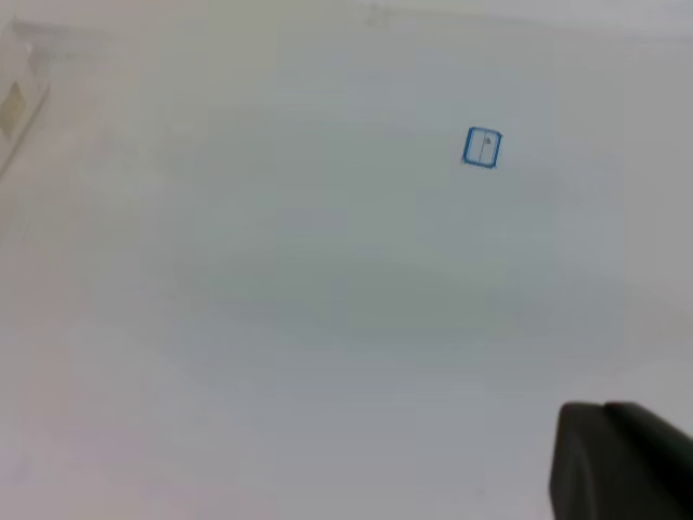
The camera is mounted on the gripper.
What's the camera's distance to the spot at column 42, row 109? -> 49.4 cm
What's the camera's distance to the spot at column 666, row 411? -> 42.8 cm
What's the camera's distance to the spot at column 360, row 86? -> 54.7 cm
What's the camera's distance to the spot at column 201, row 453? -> 37.8 cm
